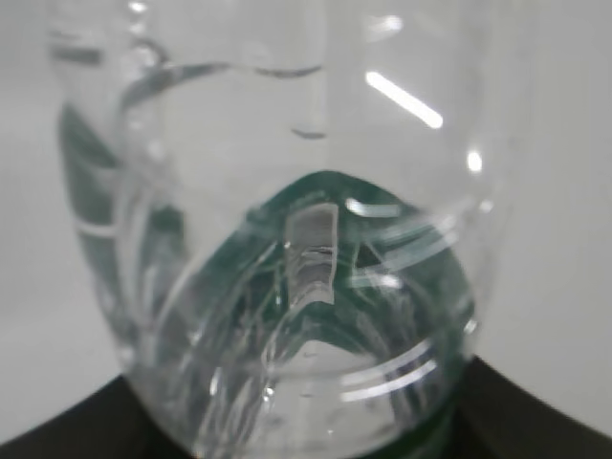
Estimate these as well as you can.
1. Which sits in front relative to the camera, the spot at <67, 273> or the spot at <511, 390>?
The spot at <511, 390>
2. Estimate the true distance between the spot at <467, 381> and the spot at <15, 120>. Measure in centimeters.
22.4 centimetres
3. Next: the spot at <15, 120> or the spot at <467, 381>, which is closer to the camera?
The spot at <467, 381>
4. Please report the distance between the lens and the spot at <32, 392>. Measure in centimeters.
25.2 centimetres
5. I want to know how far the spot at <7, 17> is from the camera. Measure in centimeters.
20.7 centimetres
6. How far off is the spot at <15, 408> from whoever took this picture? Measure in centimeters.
24.2 centimetres
